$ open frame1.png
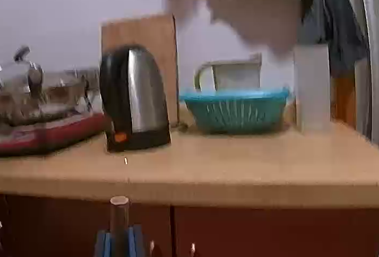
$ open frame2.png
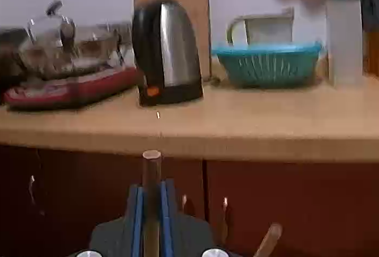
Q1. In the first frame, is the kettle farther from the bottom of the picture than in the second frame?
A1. no

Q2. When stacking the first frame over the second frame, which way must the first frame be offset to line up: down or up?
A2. up

